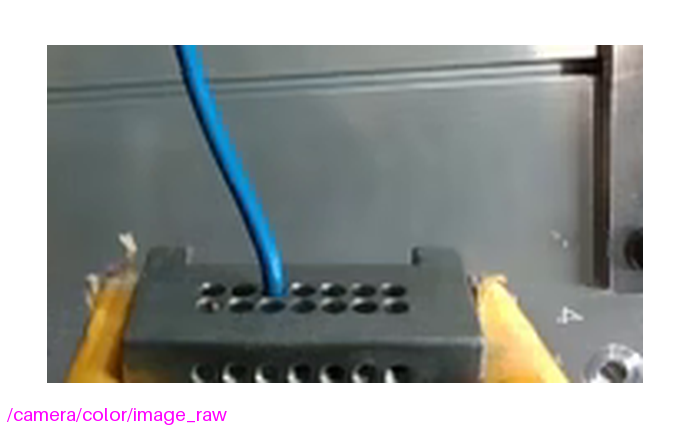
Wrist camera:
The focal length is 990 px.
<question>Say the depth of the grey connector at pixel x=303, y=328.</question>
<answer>approx. 112 mm</answer>
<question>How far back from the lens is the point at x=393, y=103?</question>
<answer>approx. 213 mm</answer>
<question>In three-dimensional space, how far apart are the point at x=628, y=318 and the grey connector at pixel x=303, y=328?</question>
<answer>approx. 137 mm</answer>
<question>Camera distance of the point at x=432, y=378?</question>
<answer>approx. 112 mm</answer>
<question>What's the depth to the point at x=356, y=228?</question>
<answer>approx. 219 mm</answer>
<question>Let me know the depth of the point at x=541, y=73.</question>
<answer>approx. 215 mm</answer>
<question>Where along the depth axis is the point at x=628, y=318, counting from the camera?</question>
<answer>approx. 231 mm</answer>
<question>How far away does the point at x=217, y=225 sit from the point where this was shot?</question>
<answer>approx. 215 mm</answer>
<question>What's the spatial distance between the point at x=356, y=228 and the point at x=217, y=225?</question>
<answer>approx. 30 mm</answer>
